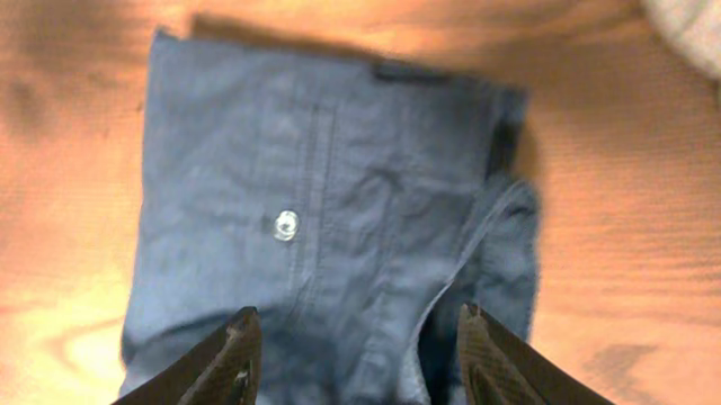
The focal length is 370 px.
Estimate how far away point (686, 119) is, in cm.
20.2
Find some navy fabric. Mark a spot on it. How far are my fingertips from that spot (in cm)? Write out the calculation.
Where the fingertips would meet: pixel (356, 334), depth ≈ 9.5 cm
Navy fabric: pixel (284, 131), depth ≈ 23.9 cm
Forward = object depth - fingertip depth = 23.9 - 9.5 = 14.4 cm
Right of the fingertips ≈ -4.7 cm
Down from the fingertips ≈ -8.1 cm
Distance = sqrt(forward^2 + right^2 + down^2) = sqrt(14.4^2 + (-4.7)^2 + (-8.1)^2) = 17.2 cm
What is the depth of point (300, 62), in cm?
23.7
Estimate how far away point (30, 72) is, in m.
0.298
